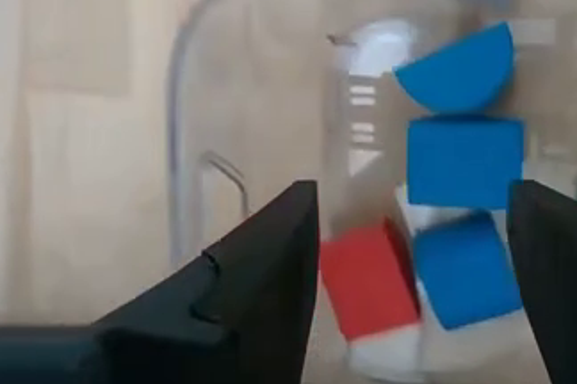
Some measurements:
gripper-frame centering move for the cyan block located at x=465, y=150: right: 0.026m, down: 0.021m
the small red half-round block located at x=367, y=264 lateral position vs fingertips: left: 0.006m
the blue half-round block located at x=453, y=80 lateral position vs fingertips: right: 0.021m
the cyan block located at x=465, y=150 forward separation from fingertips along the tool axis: 0.078m
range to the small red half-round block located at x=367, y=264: 0.201m
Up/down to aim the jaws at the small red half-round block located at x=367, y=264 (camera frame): down
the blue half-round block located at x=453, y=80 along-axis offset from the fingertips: 0.079m
